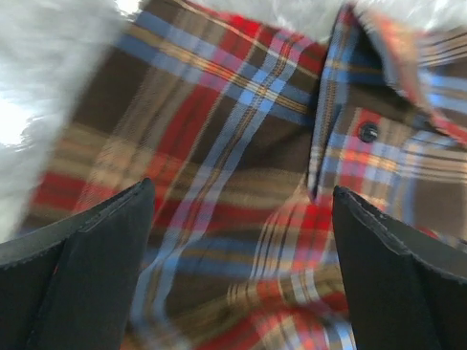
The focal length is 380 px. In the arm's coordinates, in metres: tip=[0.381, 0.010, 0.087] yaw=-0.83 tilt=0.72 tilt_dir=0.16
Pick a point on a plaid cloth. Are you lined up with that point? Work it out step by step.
Plaid cloth: pixel (244, 117)
Spot straight below the gripper: (192, 144)
Offset right in the image ≈ 0.031 m
Offset up in the image ≈ 0.013 m
Image right, in the arm's axes = (cos(yaw), sin(yaw)) = (cos(-0.83), sin(-0.83)) = (0.675, -0.738)
Image up, in the arm's axes = (-sin(yaw), cos(yaw)) = (0.738, 0.675)
Move = offset right · image right + offset up · image up = 0.031 · (0.675, -0.738) + 0.013 · (0.738, 0.675) = (0.031, -0.014) m
Target = tip + move = (0.381, 0.010) + (0.031, -0.014) = (0.412, -0.004) m
Length of the move = √(0.031² + (-0.014)²) = 0.034 m
Lined up (within 0.02 m)? 0.034 ≥ 0.02, so no
